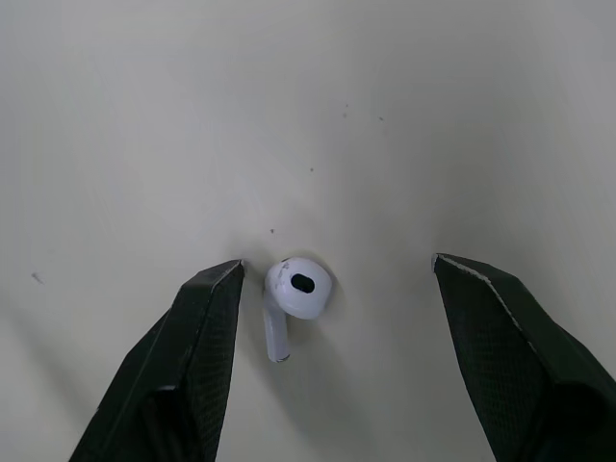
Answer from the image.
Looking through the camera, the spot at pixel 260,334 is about 0.105 m away.
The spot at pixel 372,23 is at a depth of 0.088 m.
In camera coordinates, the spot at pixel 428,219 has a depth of 0.098 m.
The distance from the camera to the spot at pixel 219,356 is 0.079 m.
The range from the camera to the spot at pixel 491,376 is 0.072 m.
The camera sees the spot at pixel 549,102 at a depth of 0.090 m.
